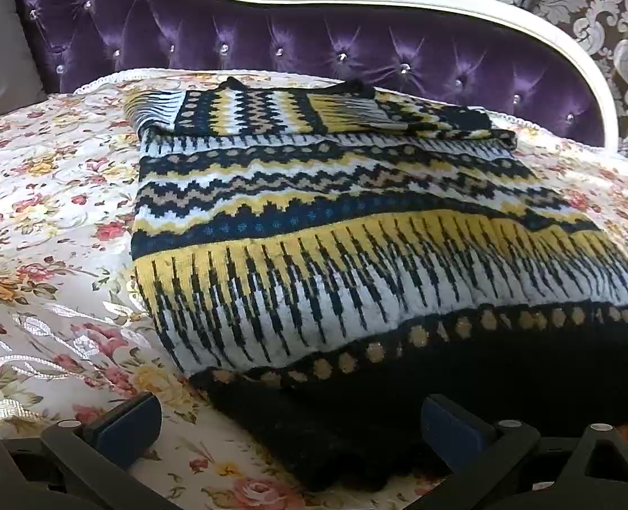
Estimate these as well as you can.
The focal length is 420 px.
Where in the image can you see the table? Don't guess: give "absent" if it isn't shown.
absent
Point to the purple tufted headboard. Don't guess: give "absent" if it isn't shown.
(354, 47)
